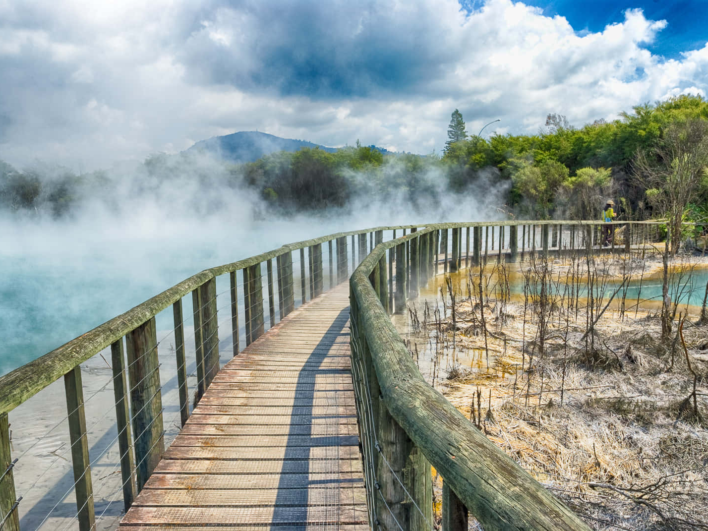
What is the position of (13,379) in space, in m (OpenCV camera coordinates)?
(-0.99, 0.33, 1.48)

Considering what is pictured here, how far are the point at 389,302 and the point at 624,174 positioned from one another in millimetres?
21718

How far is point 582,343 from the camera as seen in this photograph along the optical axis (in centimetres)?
544

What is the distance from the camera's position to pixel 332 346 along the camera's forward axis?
4.57m

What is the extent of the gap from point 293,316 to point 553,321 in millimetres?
3385

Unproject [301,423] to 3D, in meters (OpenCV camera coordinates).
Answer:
(-0.31, 0.93, 3.01)

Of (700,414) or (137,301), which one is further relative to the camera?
(137,301)

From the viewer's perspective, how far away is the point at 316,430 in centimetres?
291

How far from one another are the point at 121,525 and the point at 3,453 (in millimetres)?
838

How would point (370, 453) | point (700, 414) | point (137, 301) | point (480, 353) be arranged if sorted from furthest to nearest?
point (137, 301) → point (480, 353) → point (700, 414) → point (370, 453)

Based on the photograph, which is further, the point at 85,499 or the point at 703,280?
the point at 703,280

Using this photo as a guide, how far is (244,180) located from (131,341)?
147ft

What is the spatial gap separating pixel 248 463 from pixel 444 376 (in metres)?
2.70

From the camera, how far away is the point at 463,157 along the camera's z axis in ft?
116

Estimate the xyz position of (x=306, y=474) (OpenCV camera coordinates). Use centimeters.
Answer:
(-23, 102, 247)

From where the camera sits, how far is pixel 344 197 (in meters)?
41.3

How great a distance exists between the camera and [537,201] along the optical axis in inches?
1010

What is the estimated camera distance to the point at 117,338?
2.14 m

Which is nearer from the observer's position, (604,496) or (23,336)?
(604,496)

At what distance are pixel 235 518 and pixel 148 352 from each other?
944 mm

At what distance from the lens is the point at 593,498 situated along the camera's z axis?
8.92ft

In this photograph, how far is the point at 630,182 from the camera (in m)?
22.9

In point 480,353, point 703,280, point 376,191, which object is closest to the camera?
point 480,353
